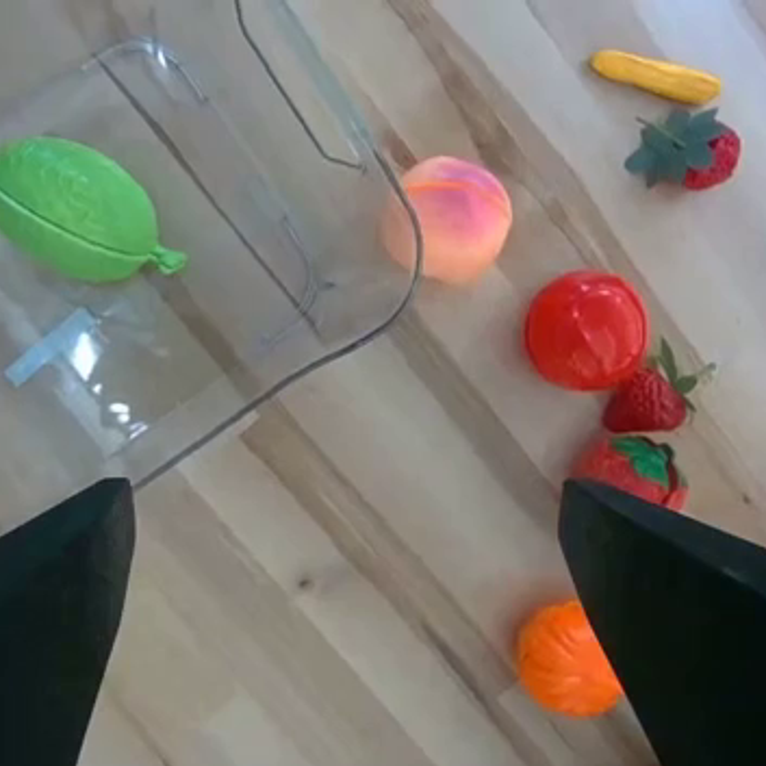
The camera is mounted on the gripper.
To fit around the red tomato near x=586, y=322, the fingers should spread 5.1 centimetres.
